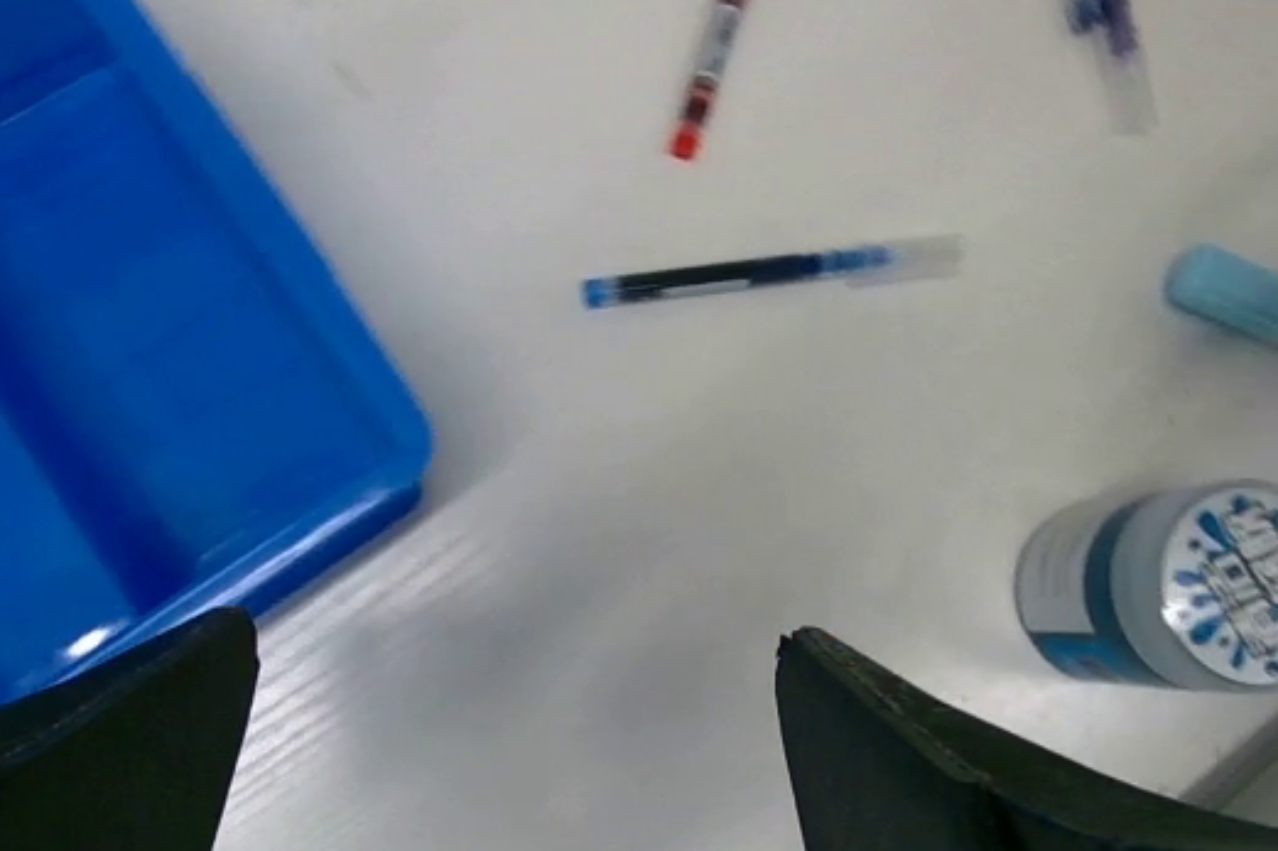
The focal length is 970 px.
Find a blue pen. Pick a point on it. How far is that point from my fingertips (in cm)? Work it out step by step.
Where the fingertips would meet: at (510, 644), depth ≈ 14.9 cm
Blue pen: at (771, 270), depth ≈ 34.1 cm
Forward = object depth − fingertip depth = 34.1 − 14.9 = 19.2 cm
Right of the fingertips ≈ 8.5 cm
Down from the fingertips ≈ -11.1 cm
Total distance = √(forward² + right² + down²) = √(19.2² + 8.5² + (-11.1)²) = 23.8 cm
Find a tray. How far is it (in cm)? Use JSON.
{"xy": [133, 356], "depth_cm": 31.4}
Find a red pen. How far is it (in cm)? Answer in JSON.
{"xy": [719, 50], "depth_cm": 34.6}
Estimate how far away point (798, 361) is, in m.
0.343
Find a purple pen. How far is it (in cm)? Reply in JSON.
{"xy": [1114, 18], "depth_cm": 36.7}
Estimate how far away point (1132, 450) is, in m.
0.355
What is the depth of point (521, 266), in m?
0.335
